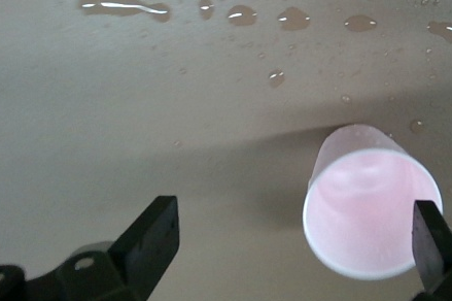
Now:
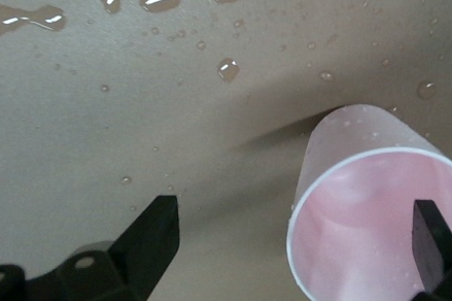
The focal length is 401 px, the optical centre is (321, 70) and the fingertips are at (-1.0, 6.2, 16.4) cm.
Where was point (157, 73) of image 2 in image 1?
[223, 69]
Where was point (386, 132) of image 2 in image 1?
[385, 144]
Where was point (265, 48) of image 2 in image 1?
[306, 69]
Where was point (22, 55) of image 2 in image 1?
[131, 33]
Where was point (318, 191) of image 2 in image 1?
[328, 178]
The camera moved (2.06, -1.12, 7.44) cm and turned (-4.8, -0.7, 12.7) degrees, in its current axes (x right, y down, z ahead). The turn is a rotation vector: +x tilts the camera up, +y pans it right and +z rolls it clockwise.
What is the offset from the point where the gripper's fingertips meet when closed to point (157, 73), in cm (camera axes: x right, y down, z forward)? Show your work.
Match in image 1: (223, 69)
Lens distortion: small
Corrected for the turn = (223, 69) rotated by (4.8, 0.7, -12.7) degrees = (226, 57)
Parallax in x = 226 - 157 = 69 px
Pixels from centre = 226 - 321 = -95 px
Depth = (focal length * move right - pixels from centre * move ahead) / parallax = (401 * 2.06 - (-95) * 7.44) / 69 = (826.06 - (-706.8)) / 69 = 1532.86 / 69 = 22.2 cm
Right of the camera = (x - centre x) * depth / focal length = (157 - 321) * 22.2 / 401 = -9.1 cm
Down from the camera = (y - centre y) * depth / focal length = (73 - 70) * 22.2 / 401 = 0.2 cm
From the fingertips = (right, down, depth) - fingertips = (-9.1, 0.2, 22.2) - (-1.0, 6.2, 16.4) = (-8.1, -6.0, 5.8) cm
Between the fingers? no
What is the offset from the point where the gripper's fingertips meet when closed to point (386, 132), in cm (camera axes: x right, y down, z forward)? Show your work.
Match in image 1: (385, 144)
Lens distortion: small
Corrected for the turn = (385, 144) rotated by (4.8, 0.7, -12.7) degrees = (400, 94)
Parallax in y = 94 - 132 = -38 px
Pixels from centre = 94 - 70 = 24 px
Depth = (focal length * move down - pixels from centre * move ahead) / parallax = (401 * (-1.12) - 24 * 7.44) / (-38) = (-449.12 - 178.56) / (-38) = -627.68 / (-38) = 16.5 cm
Right of the camera = (x - centre x) * depth / focal length = (386 - 321) * 16.5 / 401 = 2.7 cm
Down from the camera = (y - centre y) * depth / focal length = (132 - 70) * 16.5 / 401 = 2.6 cm
From the fingertips = (right, down, depth) - fingertips = (2.7, 2.6, 16.5) - (-1.0, 6.2, 16.4) = (3.7, -3.6, 0.1) cm
Between the fingers? no
